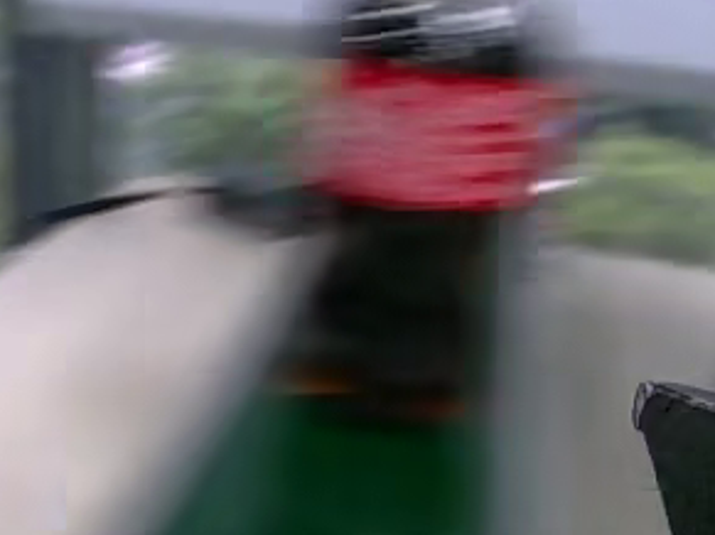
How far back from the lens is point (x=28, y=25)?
approx. 77.2 cm
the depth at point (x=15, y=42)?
approx. 80.1 cm
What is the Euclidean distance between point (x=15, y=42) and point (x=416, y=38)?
approx. 64.6 cm
